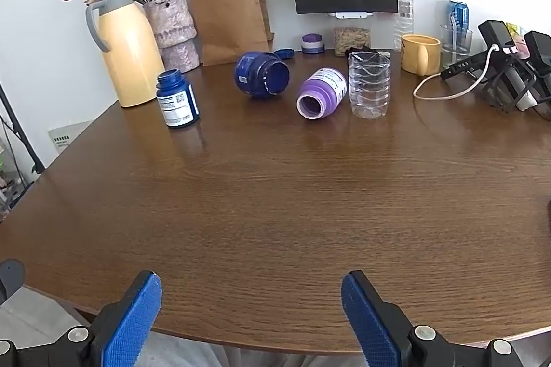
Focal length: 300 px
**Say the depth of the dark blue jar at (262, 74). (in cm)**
48

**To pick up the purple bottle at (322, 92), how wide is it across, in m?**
0.06

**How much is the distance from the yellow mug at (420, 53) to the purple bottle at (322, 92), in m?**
0.29

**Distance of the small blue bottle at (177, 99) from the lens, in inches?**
19

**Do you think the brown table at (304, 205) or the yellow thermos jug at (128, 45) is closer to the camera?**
brown table

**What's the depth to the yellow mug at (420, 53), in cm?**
49

